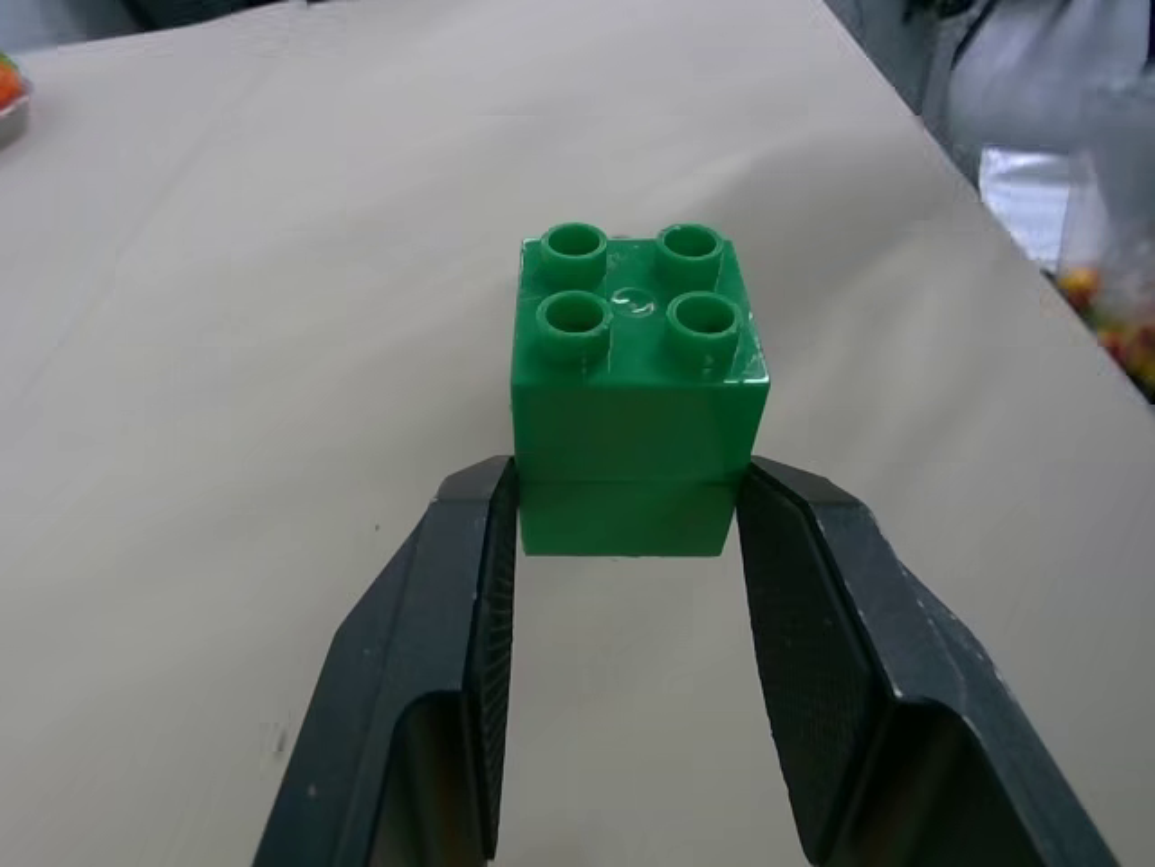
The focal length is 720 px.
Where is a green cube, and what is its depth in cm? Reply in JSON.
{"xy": [639, 365], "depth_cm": 9.2}
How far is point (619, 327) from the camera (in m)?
0.10
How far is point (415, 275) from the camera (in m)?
0.32
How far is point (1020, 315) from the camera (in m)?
0.24
